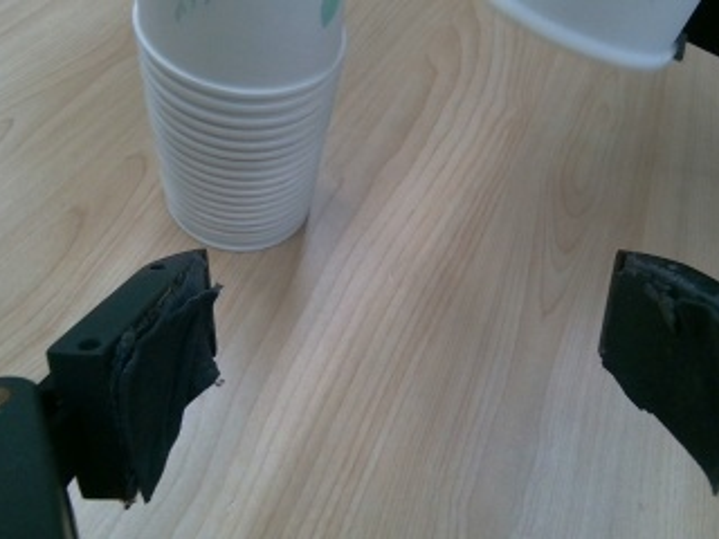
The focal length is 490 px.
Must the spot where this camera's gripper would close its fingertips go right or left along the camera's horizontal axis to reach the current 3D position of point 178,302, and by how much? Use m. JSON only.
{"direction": "left", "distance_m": 0.041}

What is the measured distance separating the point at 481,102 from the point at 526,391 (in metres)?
0.199

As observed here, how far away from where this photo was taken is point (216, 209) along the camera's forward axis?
207 millimetres

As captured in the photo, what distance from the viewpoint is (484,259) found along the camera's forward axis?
0.863ft

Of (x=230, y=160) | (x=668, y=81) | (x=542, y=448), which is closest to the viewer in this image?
(x=230, y=160)

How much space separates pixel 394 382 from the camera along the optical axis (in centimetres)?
21.7

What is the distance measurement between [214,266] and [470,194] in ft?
0.494

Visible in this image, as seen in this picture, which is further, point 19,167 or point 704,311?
point 19,167

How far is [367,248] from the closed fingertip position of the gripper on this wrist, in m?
0.139

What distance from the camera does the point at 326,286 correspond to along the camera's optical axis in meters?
0.234

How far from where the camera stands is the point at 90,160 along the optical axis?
9.47 inches

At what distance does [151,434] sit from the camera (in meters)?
0.074

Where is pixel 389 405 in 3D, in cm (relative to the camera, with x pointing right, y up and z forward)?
(1.3, -5.9, 21.1)

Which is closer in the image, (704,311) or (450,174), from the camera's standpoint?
(704,311)

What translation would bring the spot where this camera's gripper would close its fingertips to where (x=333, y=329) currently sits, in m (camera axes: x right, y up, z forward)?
(-0.022, -0.025, 0.112)

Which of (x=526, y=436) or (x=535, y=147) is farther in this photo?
(x=535, y=147)

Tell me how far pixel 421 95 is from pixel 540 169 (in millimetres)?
91

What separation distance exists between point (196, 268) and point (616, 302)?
80 mm

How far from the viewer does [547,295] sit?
26.0 centimetres

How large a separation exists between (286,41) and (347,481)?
0.160 meters

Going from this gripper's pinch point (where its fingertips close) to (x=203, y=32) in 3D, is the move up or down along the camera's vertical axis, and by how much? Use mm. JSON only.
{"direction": "up", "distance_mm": 71}

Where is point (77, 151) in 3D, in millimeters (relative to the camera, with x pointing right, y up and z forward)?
(-140, 59, 241)

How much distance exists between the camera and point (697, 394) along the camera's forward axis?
0.246 ft

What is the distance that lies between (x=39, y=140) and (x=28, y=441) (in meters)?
0.236

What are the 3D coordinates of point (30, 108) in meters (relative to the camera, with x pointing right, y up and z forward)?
(-0.169, 0.082, 0.248)

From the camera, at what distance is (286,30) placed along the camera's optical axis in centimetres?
14.4

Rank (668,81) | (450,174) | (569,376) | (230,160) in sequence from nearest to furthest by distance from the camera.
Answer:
(230,160) → (569,376) → (450,174) → (668,81)
